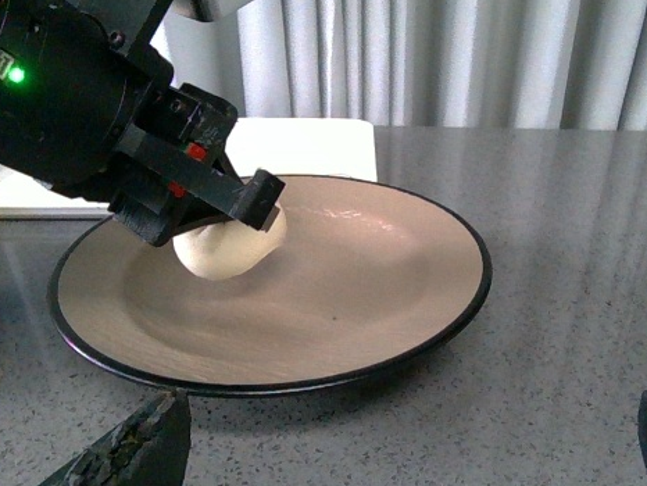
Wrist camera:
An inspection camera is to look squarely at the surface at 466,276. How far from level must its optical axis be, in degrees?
68°.
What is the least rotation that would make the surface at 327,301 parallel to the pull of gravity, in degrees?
79°.
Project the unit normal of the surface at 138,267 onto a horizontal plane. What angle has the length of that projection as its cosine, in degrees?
54°.
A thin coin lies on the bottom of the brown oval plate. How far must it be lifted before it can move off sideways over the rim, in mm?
38 millimetres.
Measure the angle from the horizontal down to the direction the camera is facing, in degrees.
26°.
